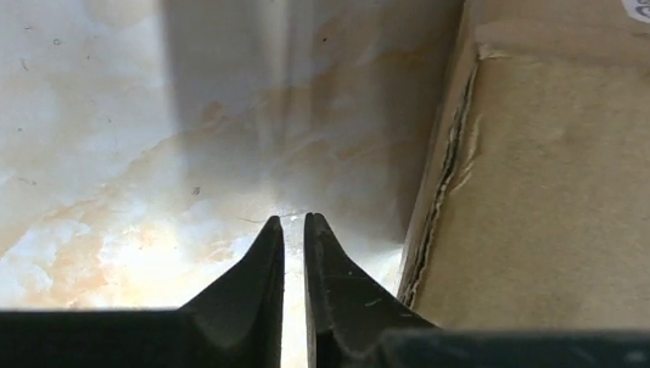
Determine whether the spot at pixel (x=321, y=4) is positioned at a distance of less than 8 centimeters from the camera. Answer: No.
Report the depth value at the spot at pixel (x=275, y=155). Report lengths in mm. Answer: 159 millimeters.
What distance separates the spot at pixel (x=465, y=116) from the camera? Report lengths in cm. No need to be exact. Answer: 11 centimeters.
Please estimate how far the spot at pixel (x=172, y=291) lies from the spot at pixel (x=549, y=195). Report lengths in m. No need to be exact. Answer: 0.12 meters.
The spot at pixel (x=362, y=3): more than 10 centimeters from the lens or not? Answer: Yes.
